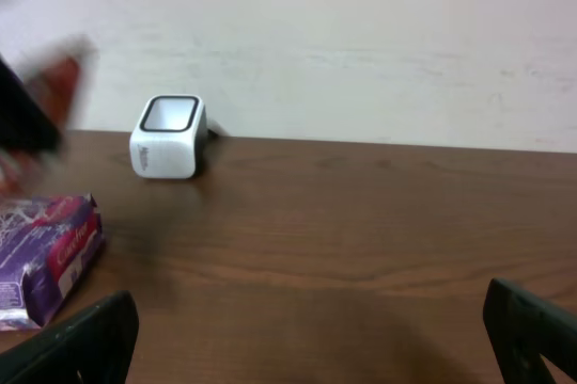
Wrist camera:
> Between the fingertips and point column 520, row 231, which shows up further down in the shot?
the fingertips
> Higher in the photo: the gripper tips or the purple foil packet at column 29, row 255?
the purple foil packet at column 29, row 255
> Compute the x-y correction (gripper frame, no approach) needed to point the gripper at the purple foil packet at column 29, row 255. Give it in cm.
left 21, down 9
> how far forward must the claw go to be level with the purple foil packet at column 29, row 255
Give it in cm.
15
